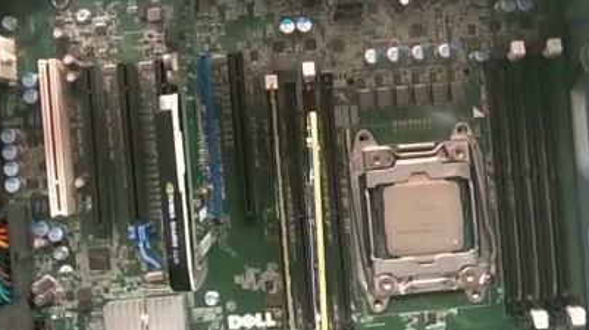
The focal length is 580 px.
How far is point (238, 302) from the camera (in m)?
0.328
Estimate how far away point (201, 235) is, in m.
0.270
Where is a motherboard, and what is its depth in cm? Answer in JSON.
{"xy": [256, 162], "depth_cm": 32.7}
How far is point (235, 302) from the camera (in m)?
0.328
